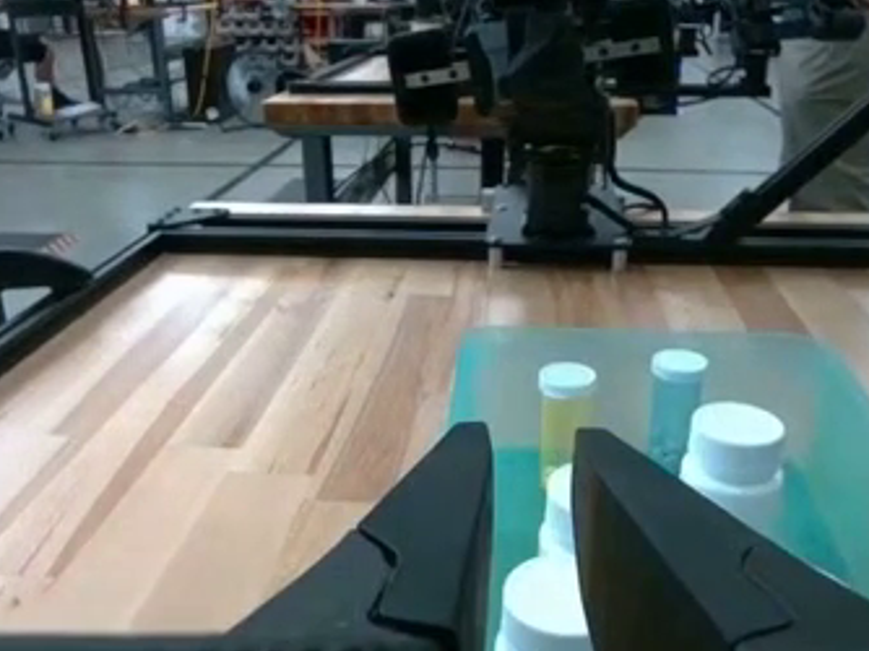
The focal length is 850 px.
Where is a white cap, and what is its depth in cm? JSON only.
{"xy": [735, 446], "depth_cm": 33.0}
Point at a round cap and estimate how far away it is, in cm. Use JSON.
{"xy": [545, 626], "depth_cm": 23.6}
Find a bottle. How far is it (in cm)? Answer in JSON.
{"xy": [677, 365], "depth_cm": 41.6}
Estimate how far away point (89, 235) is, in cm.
338.8
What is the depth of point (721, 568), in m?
0.069
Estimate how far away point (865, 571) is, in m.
0.352
